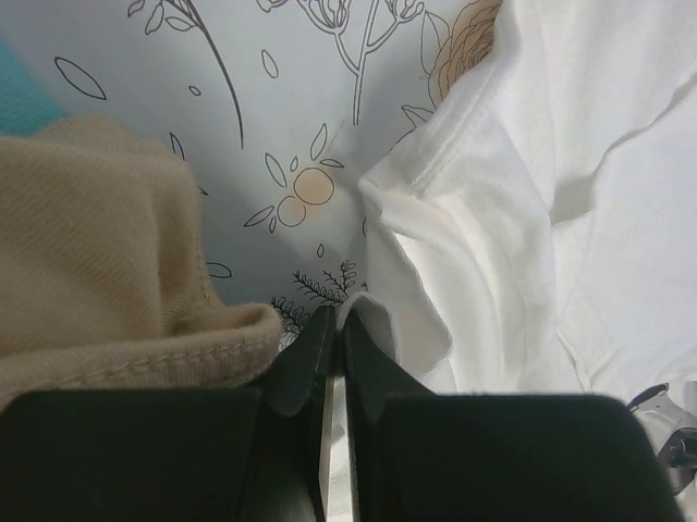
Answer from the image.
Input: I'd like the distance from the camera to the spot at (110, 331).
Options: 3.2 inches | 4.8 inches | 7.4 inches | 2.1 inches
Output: 3.2 inches
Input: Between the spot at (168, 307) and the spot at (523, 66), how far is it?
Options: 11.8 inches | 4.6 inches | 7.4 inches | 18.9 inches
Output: 4.6 inches
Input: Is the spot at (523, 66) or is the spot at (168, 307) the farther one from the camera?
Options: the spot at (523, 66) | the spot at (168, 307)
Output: the spot at (523, 66)
